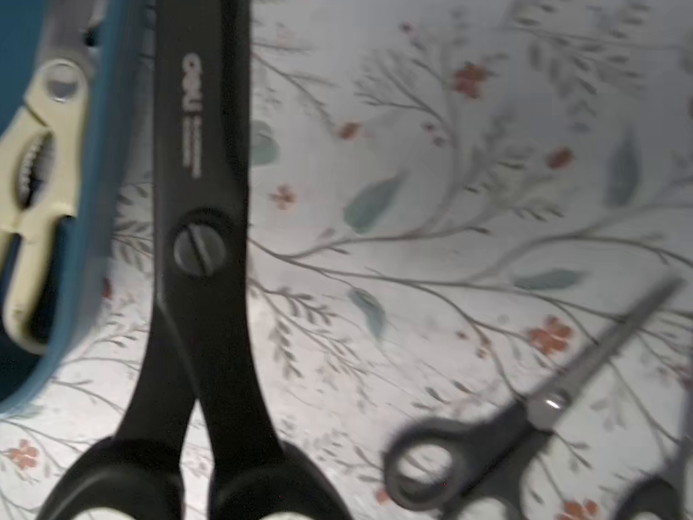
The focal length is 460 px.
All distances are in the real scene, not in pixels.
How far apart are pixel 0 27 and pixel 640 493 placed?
33.9cm

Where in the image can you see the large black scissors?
(197,168)

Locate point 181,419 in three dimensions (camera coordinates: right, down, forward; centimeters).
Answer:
(-2.9, 2.6, 7.5)

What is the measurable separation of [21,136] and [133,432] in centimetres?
16.4

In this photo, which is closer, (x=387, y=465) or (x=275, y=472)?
(x=275, y=472)

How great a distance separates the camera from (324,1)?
214 millimetres

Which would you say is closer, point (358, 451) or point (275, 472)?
point (275, 472)

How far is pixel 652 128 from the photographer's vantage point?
23.3 cm

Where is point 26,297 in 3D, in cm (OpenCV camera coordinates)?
(-13.7, 1.4, 17.2)

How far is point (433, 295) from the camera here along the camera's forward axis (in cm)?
22.3

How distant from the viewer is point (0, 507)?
0.19m

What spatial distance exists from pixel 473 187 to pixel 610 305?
7.1 cm

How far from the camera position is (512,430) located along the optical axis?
0.22m

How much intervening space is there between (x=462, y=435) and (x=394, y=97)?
0.14 meters

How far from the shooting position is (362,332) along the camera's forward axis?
0.717 feet

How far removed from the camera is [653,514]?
23.5 centimetres

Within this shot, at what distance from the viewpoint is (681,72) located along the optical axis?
0.767 ft

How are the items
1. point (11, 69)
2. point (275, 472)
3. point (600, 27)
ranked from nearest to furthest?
point (275, 472)
point (11, 69)
point (600, 27)
